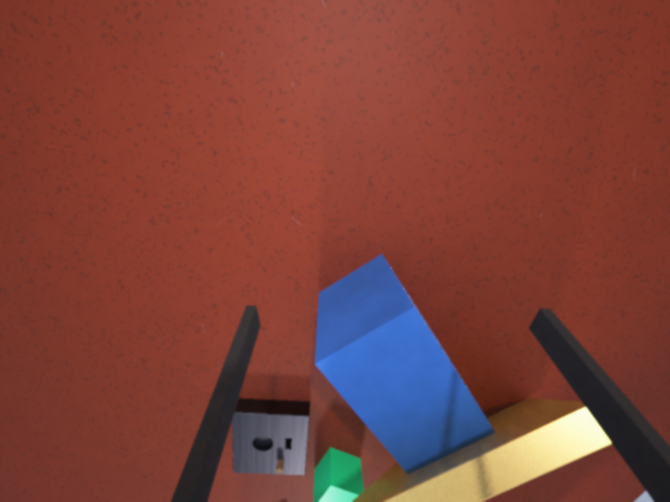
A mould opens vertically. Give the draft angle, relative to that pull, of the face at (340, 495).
89 degrees
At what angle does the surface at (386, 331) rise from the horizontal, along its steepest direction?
1 degree
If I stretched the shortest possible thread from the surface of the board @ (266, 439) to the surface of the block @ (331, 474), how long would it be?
15 mm
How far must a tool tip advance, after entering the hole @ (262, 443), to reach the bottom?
5 mm
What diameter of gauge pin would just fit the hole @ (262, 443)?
19 mm
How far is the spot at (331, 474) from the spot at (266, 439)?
67 mm
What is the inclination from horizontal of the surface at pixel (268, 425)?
0 degrees
